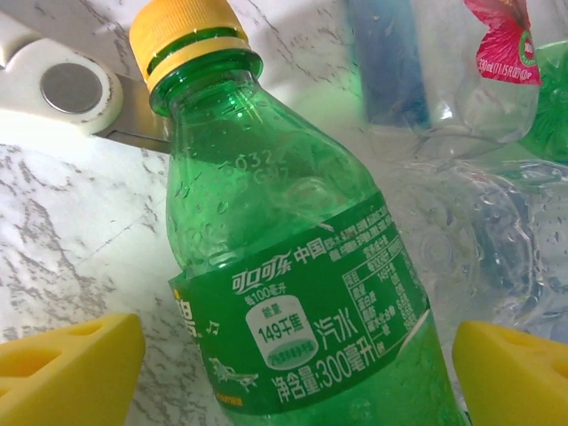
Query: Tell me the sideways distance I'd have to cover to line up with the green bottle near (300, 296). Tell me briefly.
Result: Approximately 3 millimeters to the right.
